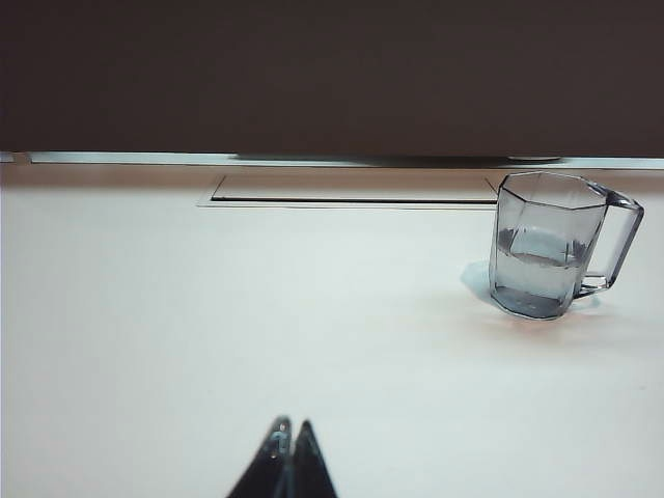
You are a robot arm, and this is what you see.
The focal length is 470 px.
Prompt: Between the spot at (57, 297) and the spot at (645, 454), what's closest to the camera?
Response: The spot at (645, 454)

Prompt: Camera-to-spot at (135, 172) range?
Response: ~27.5 inches

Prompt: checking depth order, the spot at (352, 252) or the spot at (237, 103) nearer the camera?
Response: The spot at (352, 252)

